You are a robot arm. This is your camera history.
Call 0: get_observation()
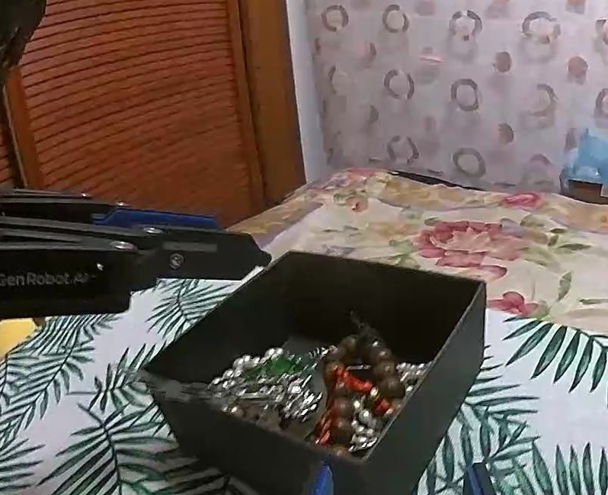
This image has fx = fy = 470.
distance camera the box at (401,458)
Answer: 0.16 metres
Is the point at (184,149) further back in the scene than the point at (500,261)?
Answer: yes
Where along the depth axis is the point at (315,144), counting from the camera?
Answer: 2.50 metres
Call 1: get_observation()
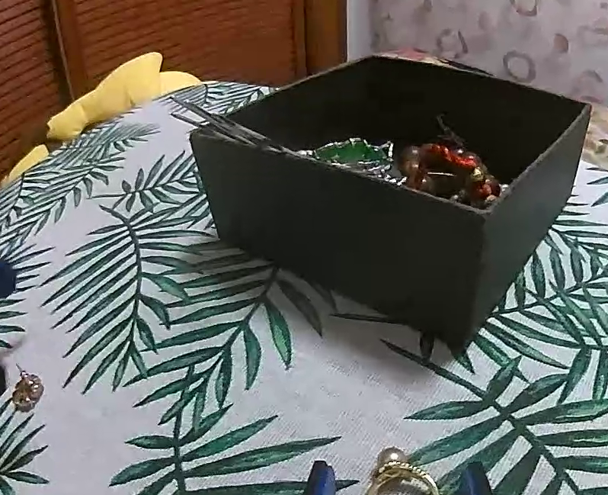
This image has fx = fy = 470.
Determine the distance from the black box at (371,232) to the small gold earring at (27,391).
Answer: 0.15 metres
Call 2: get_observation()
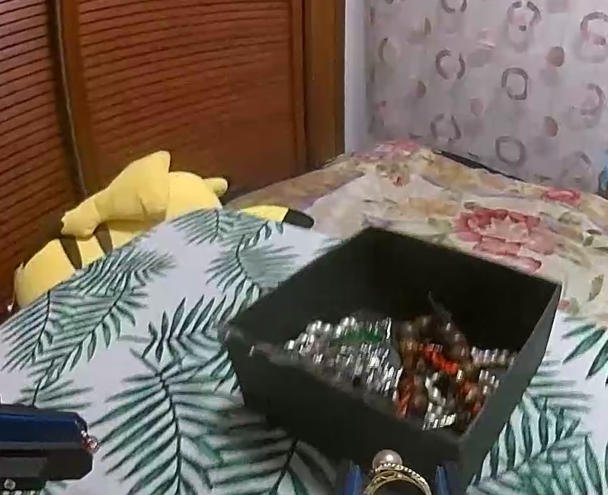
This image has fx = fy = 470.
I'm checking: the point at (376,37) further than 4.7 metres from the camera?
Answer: no
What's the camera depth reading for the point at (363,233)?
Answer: 0.29 metres
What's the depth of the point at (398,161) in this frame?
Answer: 1.43 metres
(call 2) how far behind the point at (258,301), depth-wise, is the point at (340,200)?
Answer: 0.93 metres
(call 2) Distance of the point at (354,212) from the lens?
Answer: 1.15 metres
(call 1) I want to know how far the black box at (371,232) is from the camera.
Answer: 0.15 metres
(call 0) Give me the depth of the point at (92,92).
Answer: 0.99 metres
